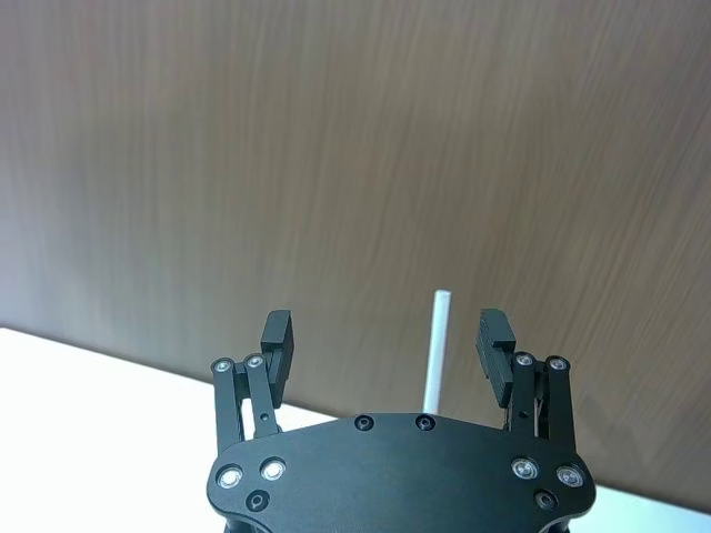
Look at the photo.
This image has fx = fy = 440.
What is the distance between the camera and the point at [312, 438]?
about 0.118 metres
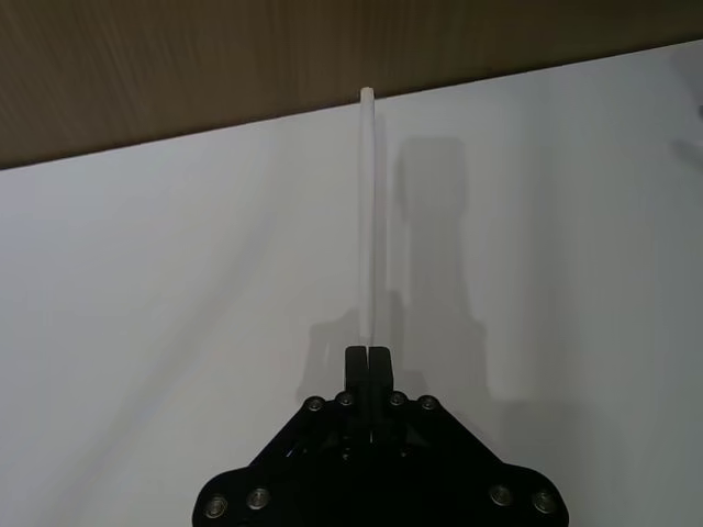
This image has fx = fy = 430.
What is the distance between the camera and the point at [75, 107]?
about 0.295 metres
